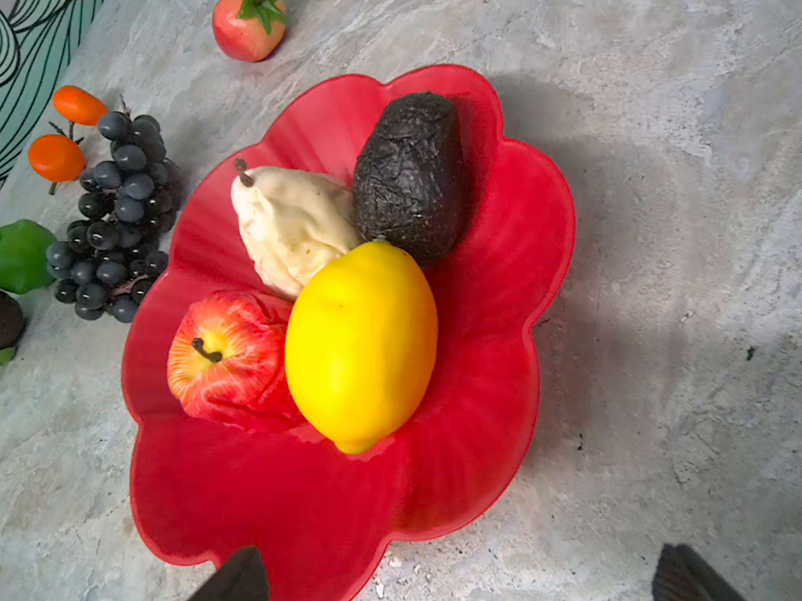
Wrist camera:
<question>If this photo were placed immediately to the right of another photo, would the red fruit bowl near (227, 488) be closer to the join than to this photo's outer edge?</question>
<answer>Yes.</answer>
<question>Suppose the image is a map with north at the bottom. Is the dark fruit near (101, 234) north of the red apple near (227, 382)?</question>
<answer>No.</answer>
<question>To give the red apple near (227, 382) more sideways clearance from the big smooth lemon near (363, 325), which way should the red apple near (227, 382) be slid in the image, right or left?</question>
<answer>Left.</answer>
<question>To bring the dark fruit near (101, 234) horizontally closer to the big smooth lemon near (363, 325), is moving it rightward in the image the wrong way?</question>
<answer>No.</answer>
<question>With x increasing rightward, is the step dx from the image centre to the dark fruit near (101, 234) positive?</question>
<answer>No.</answer>
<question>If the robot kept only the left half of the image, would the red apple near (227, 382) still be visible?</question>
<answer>Yes.</answer>
